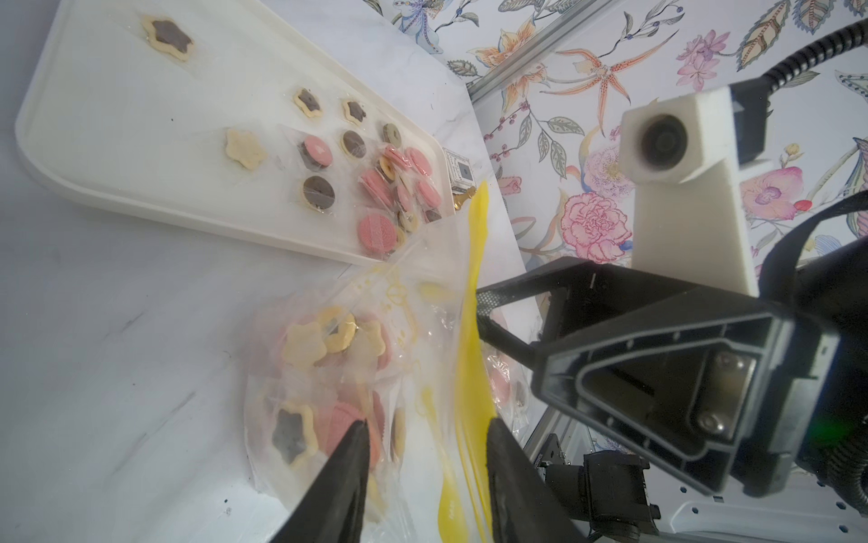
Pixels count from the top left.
The side-to-side move that centers the gripper on the white tray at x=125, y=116 is 0.195 m left.
From the hand camera's perspective, the white tray is offset from the gripper centerline by 0.080 m up.
Along the tool axis, the white tray sits beyond the tool tip by 0.151 m.
